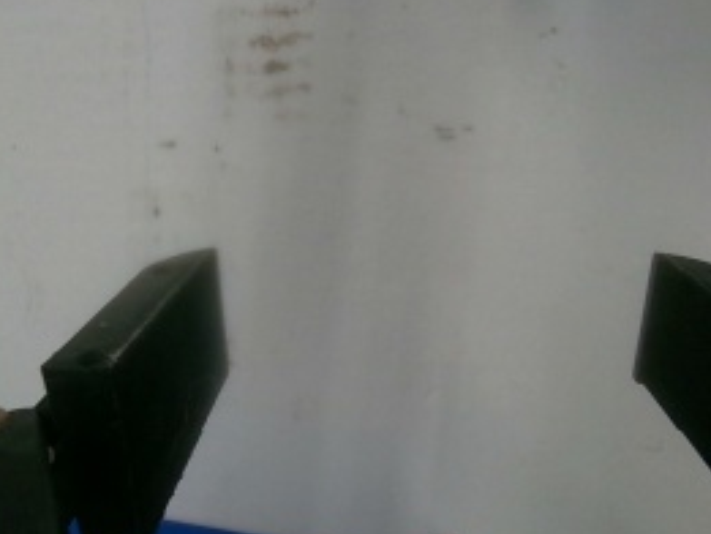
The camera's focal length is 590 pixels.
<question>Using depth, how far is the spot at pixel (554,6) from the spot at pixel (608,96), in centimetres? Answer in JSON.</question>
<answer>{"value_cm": 4.3}</answer>
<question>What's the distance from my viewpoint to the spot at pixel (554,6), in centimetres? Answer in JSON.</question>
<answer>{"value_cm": 24.1}</answer>
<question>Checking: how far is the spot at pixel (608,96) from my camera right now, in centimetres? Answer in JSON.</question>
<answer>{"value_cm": 24.1}</answer>
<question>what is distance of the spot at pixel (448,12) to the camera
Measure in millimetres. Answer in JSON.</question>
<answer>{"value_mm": 248}</answer>
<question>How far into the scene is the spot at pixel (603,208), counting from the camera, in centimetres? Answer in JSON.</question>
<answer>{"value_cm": 24.6}</answer>
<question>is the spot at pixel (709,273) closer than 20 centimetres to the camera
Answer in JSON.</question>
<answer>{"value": true}</answer>
